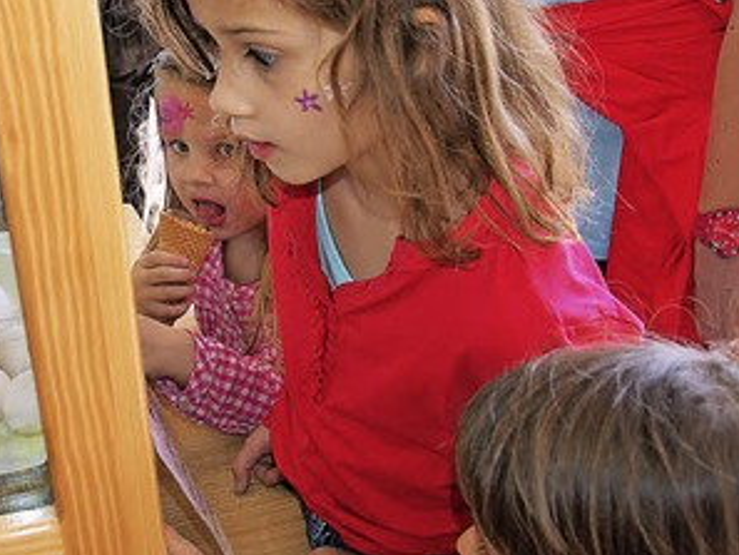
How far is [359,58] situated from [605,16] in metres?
0.40

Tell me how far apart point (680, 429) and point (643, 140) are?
1.86ft

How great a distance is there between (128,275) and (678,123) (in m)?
0.82

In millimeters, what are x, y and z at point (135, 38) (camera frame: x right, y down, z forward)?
(-415, -426, 2269)

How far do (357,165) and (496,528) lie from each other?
39 cm

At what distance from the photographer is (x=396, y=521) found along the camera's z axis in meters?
1.20

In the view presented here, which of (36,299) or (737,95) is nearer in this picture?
(36,299)

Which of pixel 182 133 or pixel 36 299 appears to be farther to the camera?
pixel 182 133

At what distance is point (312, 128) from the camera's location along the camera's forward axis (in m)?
1.06

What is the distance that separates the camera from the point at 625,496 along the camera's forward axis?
0.87 meters

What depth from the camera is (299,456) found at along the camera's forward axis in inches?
48.8

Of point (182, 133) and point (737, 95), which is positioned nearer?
point (737, 95)

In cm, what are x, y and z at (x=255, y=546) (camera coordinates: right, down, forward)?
(-11, 27, 128)

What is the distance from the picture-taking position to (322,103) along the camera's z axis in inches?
41.7

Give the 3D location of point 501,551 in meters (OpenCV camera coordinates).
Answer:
(0.09, 0.19, 0.94)

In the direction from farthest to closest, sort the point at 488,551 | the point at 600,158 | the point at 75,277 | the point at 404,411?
the point at 600,158
the point at 404,411
the point at 488,551
the point at 75,277

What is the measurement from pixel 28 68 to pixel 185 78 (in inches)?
33.0

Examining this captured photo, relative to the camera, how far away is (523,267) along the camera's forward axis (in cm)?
111

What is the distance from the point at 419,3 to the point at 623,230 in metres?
0.47

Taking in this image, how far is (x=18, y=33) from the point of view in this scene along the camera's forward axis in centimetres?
64

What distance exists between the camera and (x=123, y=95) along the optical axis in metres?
2.35

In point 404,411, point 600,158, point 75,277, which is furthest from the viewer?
point 600,158

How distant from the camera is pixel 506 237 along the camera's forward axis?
3.62 ft
